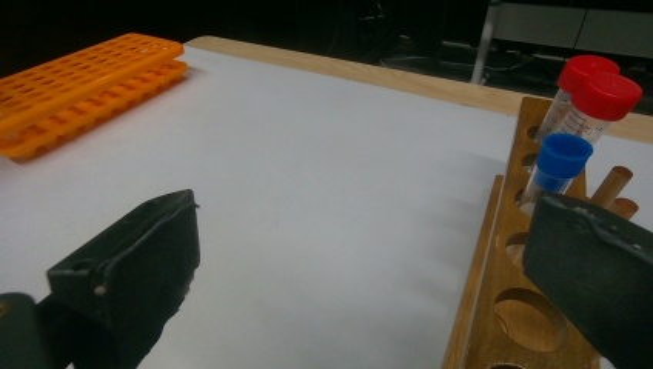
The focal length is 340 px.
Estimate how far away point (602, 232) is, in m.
0.066
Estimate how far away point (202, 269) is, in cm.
24.0
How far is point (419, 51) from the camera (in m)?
1.863
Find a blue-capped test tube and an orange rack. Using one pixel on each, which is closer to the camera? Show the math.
Blue-capped test tube: at (565, 151), depth ~ 12.5 cm
Orange rack: at (63, 96), depth ~ 36.2 cm
Comparison: 12.5 < 36.2
Closer: blue-capped test tube
